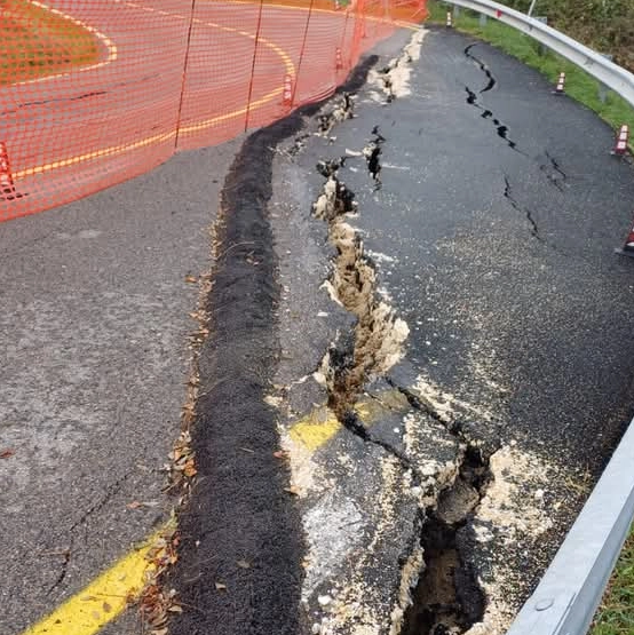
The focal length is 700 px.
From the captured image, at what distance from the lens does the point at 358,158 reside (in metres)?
7.01

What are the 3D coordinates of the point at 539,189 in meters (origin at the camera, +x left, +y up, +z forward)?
(-2.08, 1.20, 6.41)

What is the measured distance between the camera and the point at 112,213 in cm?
558

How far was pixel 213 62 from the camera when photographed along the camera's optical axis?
453 inches

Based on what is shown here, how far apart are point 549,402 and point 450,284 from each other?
132 centimetres

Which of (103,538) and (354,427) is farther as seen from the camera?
(354,427)

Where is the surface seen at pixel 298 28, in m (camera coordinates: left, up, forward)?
(0.43, 6.57, 15.56)

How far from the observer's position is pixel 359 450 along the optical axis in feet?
10.6

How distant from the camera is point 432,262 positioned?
4.97m

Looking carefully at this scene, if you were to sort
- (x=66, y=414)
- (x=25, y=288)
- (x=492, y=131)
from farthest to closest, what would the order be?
(x=492, y=131) > (x=25, y=288) > (x=66, y=414)

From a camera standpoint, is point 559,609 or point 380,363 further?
point 380,363

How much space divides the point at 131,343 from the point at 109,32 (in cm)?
1192

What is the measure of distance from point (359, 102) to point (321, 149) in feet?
6.95

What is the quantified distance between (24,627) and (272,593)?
823 millimetres

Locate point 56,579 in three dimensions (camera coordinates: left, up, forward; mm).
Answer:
(927, -932, 2561)

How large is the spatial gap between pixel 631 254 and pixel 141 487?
4003mm

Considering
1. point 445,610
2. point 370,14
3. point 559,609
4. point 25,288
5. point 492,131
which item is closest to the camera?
point 559,609

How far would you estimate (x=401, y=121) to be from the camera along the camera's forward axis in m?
8.22

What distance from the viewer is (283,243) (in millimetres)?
5223

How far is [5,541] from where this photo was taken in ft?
8.81

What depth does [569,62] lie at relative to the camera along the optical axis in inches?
453

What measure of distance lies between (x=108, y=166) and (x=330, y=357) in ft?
12.3

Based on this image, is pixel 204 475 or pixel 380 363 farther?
pixel 380 363
